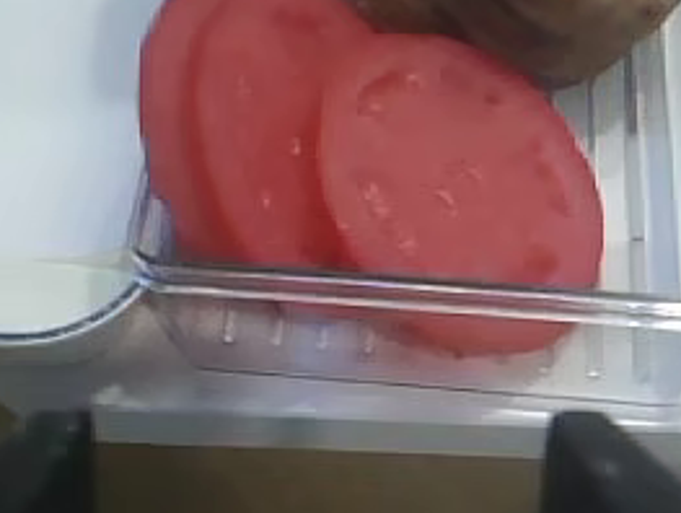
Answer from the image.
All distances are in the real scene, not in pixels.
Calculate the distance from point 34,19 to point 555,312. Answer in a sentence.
The distance from point 34,19 to point 555,312 is 182 millimetres.
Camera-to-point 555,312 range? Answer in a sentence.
Along the camera's viewing axis, point 555,312 is 274 millimetres out.
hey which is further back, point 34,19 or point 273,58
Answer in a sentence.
Looking at point 34,19 and point 273,58, the one further back is point 34,19.
